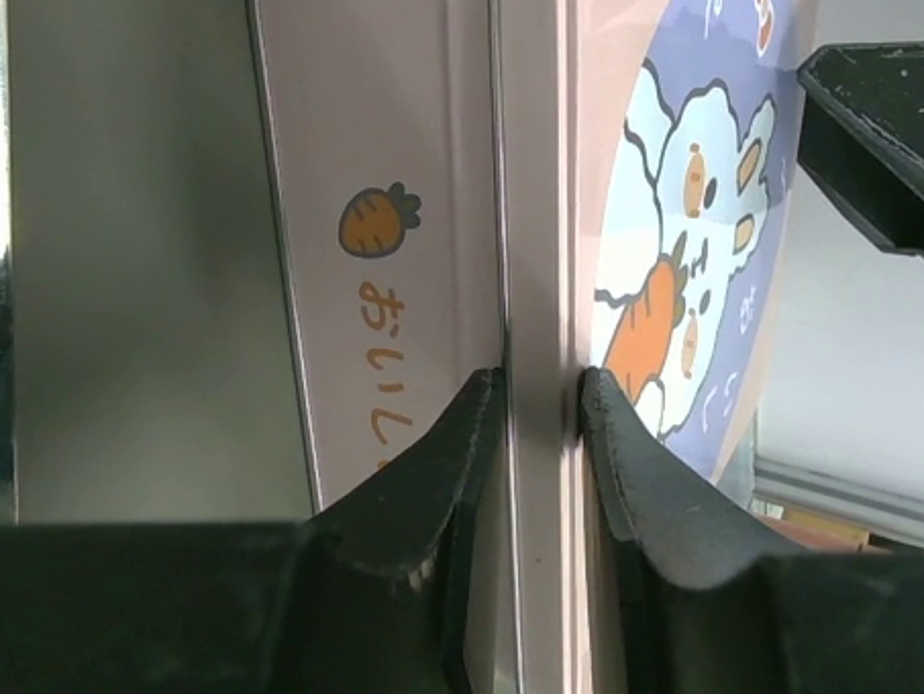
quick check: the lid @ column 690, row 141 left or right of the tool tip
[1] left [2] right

[2]

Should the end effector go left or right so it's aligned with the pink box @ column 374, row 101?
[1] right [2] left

[2]

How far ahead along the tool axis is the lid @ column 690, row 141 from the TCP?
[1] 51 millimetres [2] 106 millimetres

[1]

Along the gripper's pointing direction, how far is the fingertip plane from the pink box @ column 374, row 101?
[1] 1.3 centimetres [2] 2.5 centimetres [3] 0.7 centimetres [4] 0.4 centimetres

[2]

